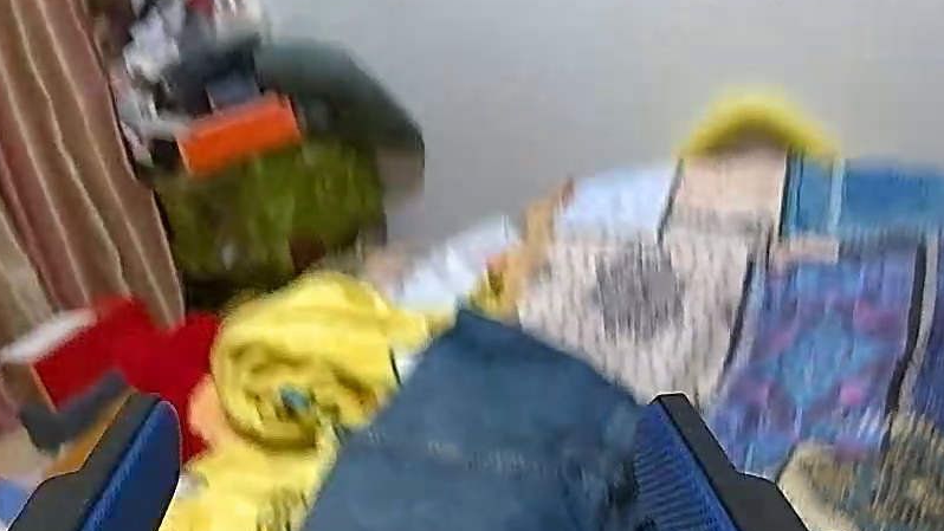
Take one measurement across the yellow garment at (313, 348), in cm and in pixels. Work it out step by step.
Real span ≈ 19.8 cm
Edge pixels: (246, 435), (365, 283)
Span in the image = sqrt((365 - 246)^2 + (435 - 283)^2) = 193 px
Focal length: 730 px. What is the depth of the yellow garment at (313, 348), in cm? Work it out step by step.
Distance from the camera = focal length * real span / span in the image = 730 * 19.8 / 193 = 74.9 cm
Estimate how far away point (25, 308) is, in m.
1.605
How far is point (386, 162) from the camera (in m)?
2.051
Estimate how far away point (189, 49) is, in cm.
178.4
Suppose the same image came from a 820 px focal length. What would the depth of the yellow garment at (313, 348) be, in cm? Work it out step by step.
Distance from the camera = focal length * real span / span in the image = 820 * 19.8 / 193 = 84.1 cm
